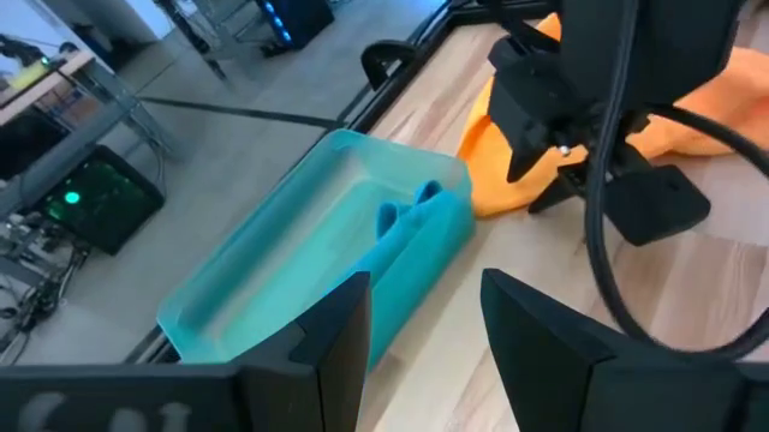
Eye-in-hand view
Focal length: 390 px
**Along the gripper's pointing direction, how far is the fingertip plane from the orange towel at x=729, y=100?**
roughly 20.5cm

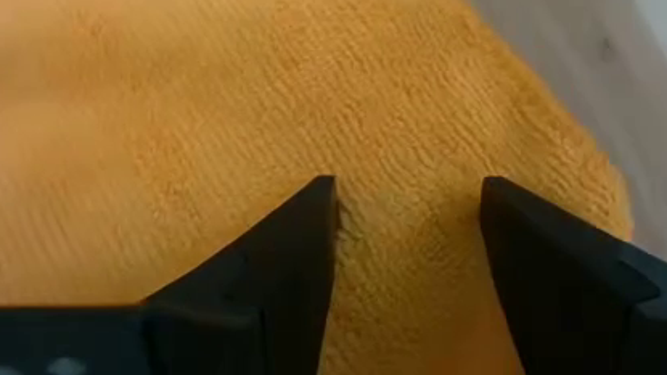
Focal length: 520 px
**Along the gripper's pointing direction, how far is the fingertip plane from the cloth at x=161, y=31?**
roughly 3.3cm

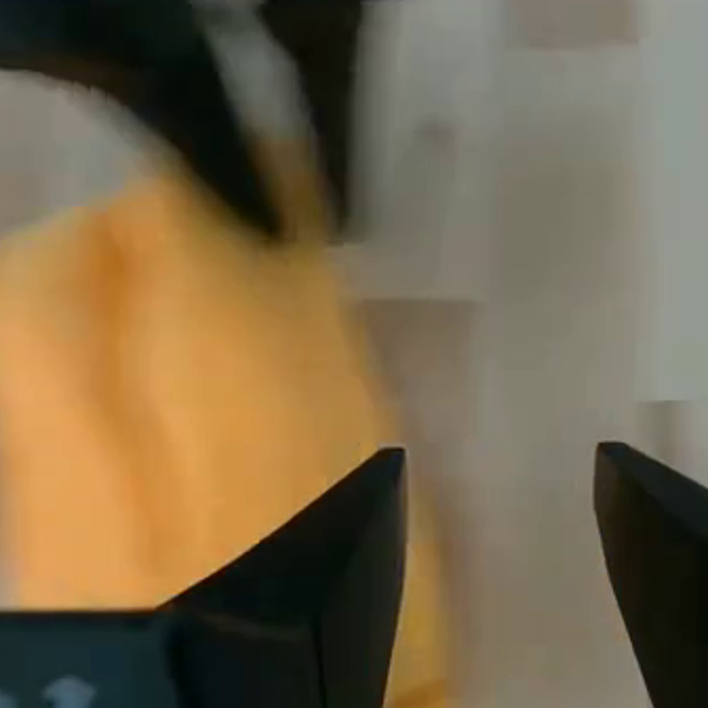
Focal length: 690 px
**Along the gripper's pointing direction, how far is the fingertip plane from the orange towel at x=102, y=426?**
roughly 6.5cm

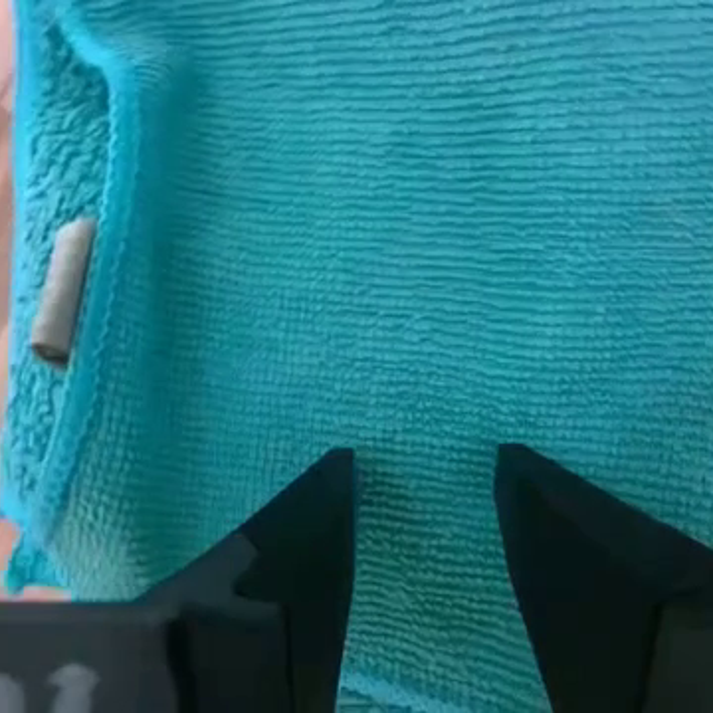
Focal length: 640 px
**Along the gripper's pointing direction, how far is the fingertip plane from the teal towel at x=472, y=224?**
roughly 2.1cm

